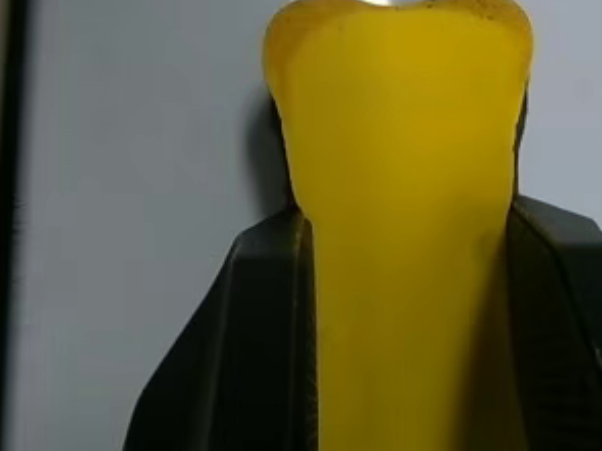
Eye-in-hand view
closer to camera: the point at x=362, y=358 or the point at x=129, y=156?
the point at x=362, y=358
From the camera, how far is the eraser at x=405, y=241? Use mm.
95 mm
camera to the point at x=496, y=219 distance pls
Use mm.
96 mm
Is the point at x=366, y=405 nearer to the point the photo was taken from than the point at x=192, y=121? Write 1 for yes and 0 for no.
1
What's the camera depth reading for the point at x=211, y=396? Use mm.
68 mm
